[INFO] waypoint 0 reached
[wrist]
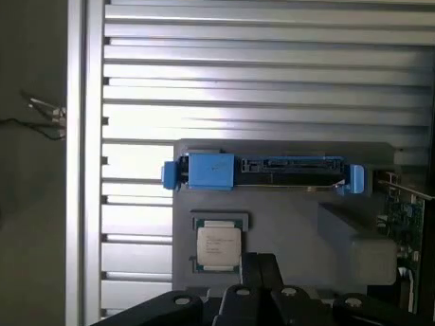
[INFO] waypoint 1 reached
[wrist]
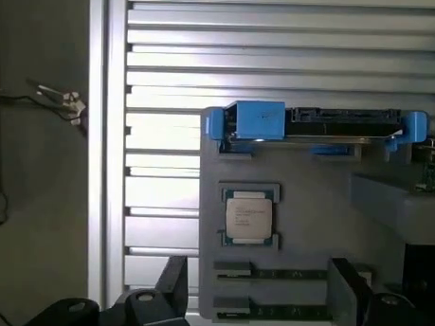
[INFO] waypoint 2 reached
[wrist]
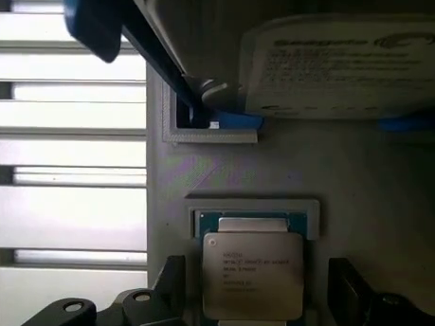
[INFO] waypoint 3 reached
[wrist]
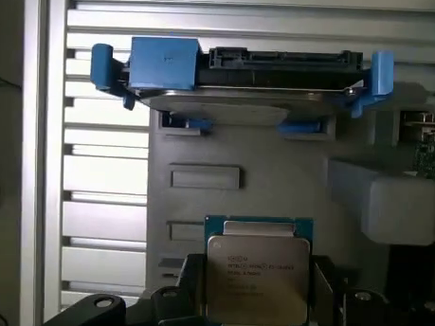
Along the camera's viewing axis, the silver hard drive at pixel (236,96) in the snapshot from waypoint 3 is 158mm out.
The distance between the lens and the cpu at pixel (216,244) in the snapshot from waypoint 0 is 361mm.
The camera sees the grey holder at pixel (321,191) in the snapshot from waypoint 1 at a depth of 355mm.
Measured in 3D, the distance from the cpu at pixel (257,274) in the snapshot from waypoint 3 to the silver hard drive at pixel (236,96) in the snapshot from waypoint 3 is 72mm.
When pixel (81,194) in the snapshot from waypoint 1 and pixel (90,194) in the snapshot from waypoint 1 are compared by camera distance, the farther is pixel (81,194) in the snapshot from waypoint 1.
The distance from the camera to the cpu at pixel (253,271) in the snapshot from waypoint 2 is 156mm.
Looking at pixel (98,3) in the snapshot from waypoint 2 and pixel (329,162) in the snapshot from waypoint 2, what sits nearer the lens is pixel (98,3) in the snapshot from waypoint 2.
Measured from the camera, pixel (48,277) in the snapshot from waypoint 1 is 1252mm away.
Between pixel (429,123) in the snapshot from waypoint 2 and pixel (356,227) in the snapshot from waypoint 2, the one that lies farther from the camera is pixel (356,227) in the snapshot from waypoint 2.
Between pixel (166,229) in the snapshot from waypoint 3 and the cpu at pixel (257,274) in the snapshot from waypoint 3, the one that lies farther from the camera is pixel (166,229) in the snapshot from waypoint 3.
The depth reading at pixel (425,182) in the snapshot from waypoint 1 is 322mm.
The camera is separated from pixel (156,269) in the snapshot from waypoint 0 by 386mm.
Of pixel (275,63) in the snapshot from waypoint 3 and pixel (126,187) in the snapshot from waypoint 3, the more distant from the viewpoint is pixel (126,187) in the snapshot from waypoint 3.
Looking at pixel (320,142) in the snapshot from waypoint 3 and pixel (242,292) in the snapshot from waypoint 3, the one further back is pixel (320,142) in the snapshot from waypoint 3.
